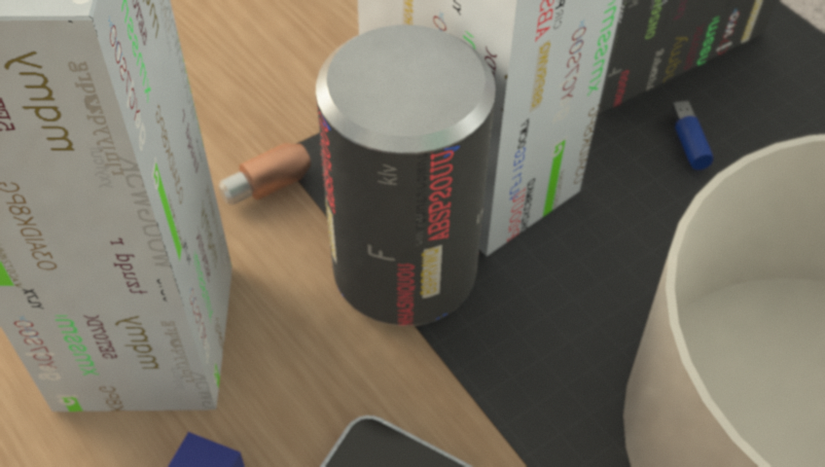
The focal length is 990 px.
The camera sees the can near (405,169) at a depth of three hundred fifty-three millimetres.
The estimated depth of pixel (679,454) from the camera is three hundred forty-five millimetres.
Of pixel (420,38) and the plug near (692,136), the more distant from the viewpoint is the plug near (692,136).
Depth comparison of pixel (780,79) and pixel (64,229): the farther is pixel (780,79).
